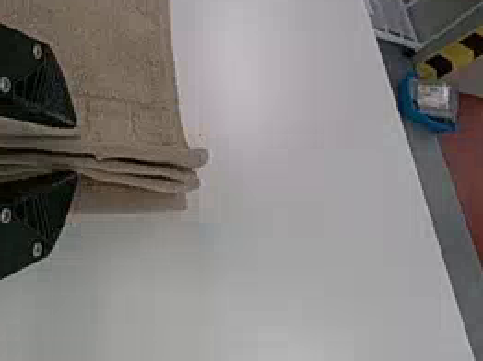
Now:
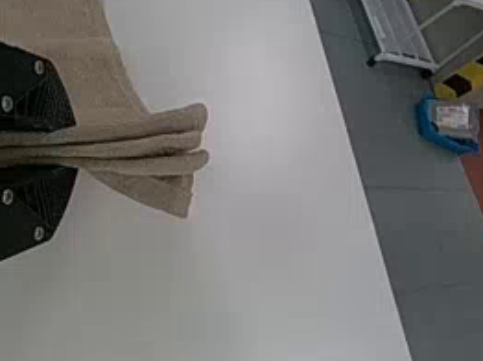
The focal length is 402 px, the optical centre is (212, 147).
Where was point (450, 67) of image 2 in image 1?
[433, 46]
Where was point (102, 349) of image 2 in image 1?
[157, 271]
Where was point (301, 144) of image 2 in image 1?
[343, 78]
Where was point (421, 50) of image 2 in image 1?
[406, 29]
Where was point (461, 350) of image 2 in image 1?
hidden
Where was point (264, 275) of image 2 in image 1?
[316, 206]
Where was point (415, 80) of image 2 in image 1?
[399, 58]
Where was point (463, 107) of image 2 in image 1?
[444, 87]
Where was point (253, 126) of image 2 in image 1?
[297, 53]
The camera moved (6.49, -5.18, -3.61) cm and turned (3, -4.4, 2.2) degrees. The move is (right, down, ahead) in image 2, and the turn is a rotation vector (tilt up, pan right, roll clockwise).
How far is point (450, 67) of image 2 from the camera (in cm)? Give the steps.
In image 1: (433, 46)
Lens distortion: small
Corrected for the turn = (433, 46) rotated by (-3, 4.4, -2.2) degrees = (468, 55)
Parallax in x = 468 - 450 = 18 px
Pixels from centre = 468 - 212 = 256 px
Depth = (focal length × move right - pixels from centre × move ahead) / parallax = (402 × 6.49 - 256 × (-3.61)) / 18 = (2608.98 - (-924.16)) / 18 = 3533.14 / 18 = 196.3 cm
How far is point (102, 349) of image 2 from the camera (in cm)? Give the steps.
In image 1: (157, 271)
Lens distortion: small
Corrected for the turn = (157, 271) rotated by (-3, 4.4, -2.2) degrees = (193, 295)
Parallax in x = 193 - 102 = 91 px
Pixels from centre = 193 - 212 = -19 px
Depth = (focal length × move right - pixels from centre × move ahead) / parallax = (402 × 6.49 - (-19) × (-3.61)) / 91 = (2608.98 - 68.59) / 91 = 2540.39 / 91 = 27.9 cm
